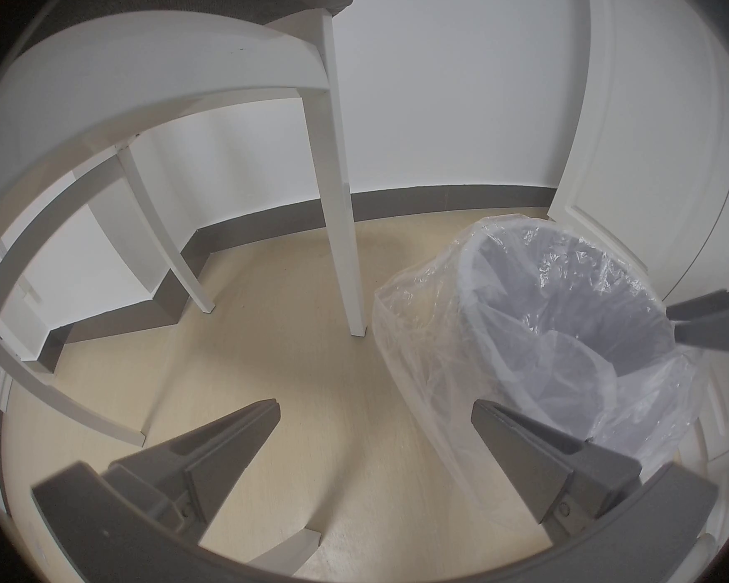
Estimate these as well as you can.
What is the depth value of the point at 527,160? 0.564 m.
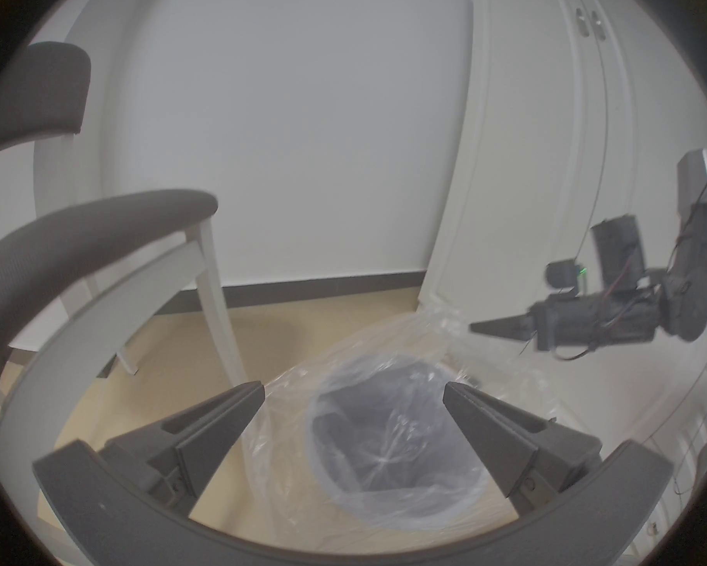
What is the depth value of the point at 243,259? 0.613 m.
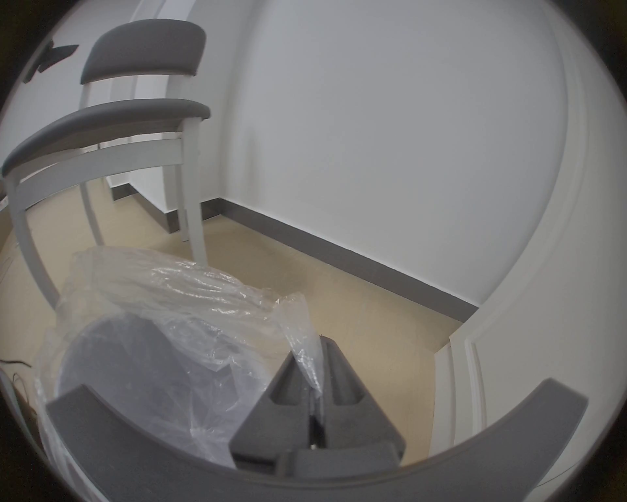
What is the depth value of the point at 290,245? 0.702 m.
